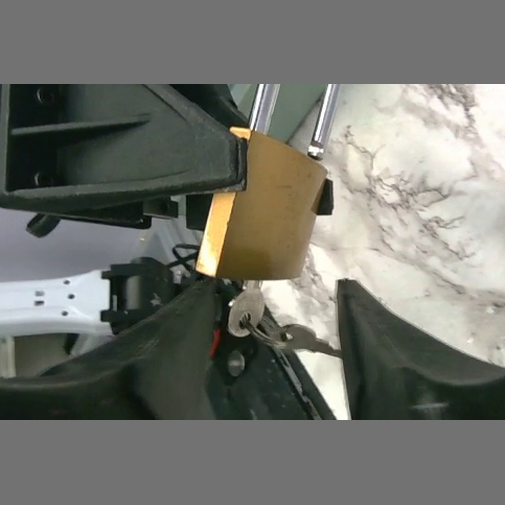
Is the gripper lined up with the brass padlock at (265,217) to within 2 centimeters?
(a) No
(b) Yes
a
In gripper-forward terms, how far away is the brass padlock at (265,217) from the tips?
0.5 centimeters
